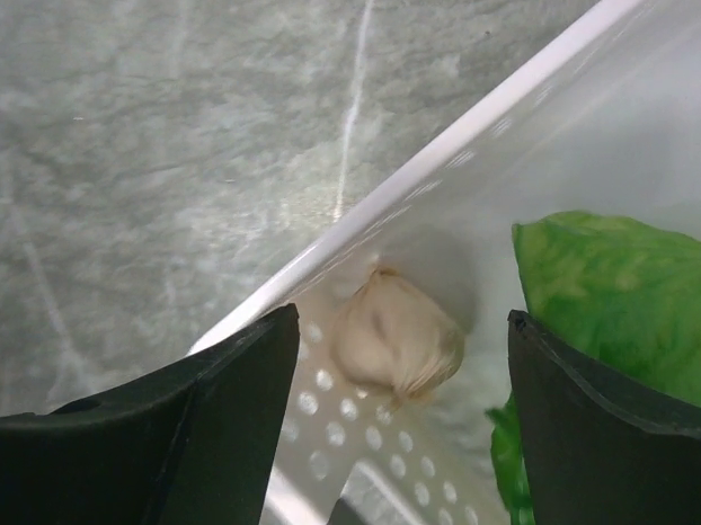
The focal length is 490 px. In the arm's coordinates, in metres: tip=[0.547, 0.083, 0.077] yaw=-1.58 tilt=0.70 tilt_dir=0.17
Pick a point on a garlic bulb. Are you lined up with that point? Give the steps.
Garlic bulb: pixel (395, 335)
Spot straight below the gripper: (415, 292)
Offset right in the image ≈ -0.005 m
Offset up in the image ≈ -0.012 m
Image right, in the arm's axes = (cos(yaw), sin(yaw)) = (cos(-1.58), sin(-1.58)) = (-0.009, -1.000)
Image up, in the arm's axes = (-sin(yaw), cos(yaw)) = (1.000, -0.009)
Move = offset right × image right + offset up × image up = -0.005 × (-0.009, -1.000) + (-0.012) × (1.000, -0.009) = (-0.012, 0.005) m
Goal = tip + move = (0.547, 0.083) + (-0.012, 0.005) = (0.535, 0.088) m
Length of the move = √((-0.012)² + 0.005²) = 0.013 m
Lined up (within 0.02 m)? 0.013 < 0.02, so yes
